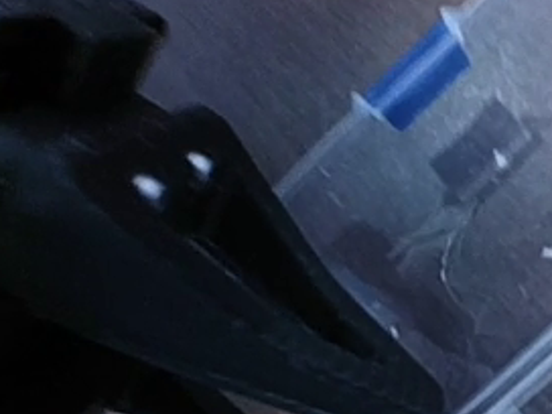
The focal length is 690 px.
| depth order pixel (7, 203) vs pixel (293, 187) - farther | Pixel (293, 187). |
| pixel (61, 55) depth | 0.107 m. |
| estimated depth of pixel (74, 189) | 0.091 m. |
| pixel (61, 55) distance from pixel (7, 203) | 0.028 m. |
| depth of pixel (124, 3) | 0.131 m. |
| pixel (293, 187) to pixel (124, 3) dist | 0.083 m. |
